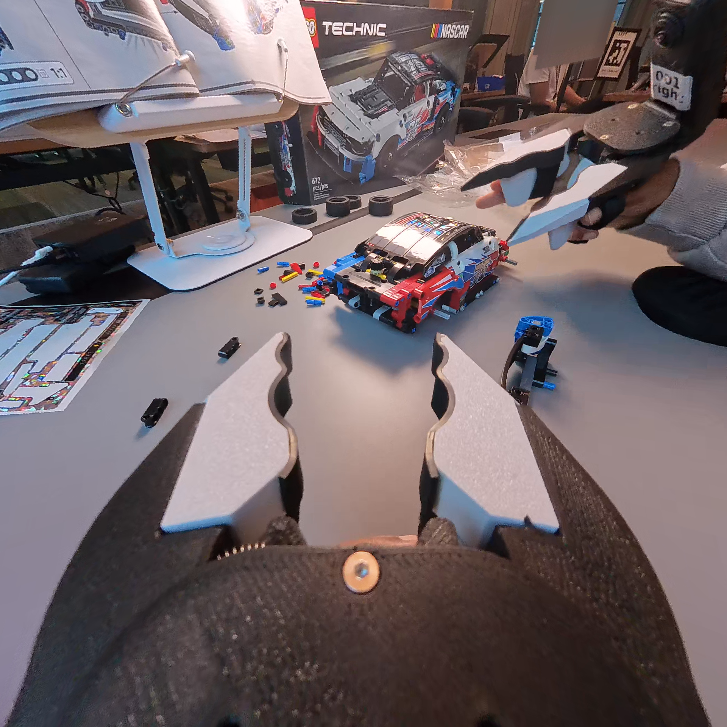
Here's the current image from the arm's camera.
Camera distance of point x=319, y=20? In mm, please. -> 445 mm
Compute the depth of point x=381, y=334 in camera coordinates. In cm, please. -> 29.3 cm
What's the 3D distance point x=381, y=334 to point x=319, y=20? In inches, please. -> 19.8 in
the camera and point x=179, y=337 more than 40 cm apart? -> no
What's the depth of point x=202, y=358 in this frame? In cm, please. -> 27.3 cm
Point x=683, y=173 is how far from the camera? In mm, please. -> 262 mm
